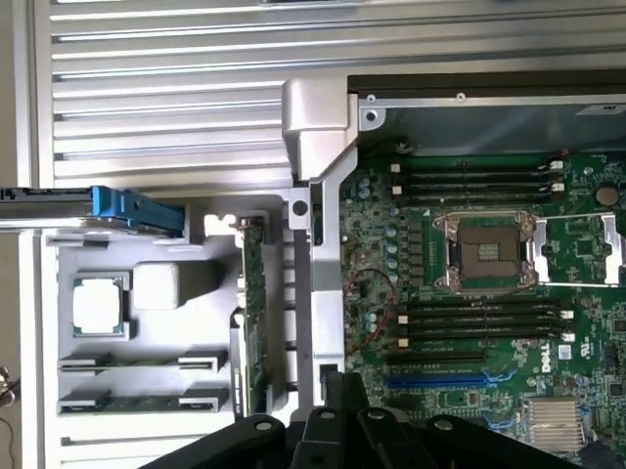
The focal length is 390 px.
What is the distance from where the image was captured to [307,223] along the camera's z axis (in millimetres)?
224

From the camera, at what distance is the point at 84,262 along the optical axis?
1.213 feet

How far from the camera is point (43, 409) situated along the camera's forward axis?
37.7 cm

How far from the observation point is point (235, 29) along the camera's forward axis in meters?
0.387

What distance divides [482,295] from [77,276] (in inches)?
14.96

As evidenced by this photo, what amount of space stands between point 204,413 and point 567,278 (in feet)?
1.205

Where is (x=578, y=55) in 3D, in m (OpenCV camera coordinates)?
(0.262, -0.181, 0.374)

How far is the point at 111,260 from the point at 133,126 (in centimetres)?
13.6

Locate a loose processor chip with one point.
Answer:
[99, 302]

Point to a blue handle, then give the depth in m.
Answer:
(131, 206), 0.240 m

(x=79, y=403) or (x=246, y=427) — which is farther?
(x=79, y=403)

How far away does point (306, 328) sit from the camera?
0.364 m

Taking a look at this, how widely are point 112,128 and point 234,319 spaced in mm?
240

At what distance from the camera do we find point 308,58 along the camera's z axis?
0.384m

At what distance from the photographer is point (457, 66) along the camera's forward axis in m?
0.379

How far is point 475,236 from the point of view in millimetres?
358

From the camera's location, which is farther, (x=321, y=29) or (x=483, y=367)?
(x=321, y=29)

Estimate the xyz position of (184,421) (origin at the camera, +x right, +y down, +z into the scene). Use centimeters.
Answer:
(-12.3, 17.7, 36.9)

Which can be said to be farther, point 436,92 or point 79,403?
point 79,403

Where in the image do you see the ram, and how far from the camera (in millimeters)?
(202, 402), 345 millimeters
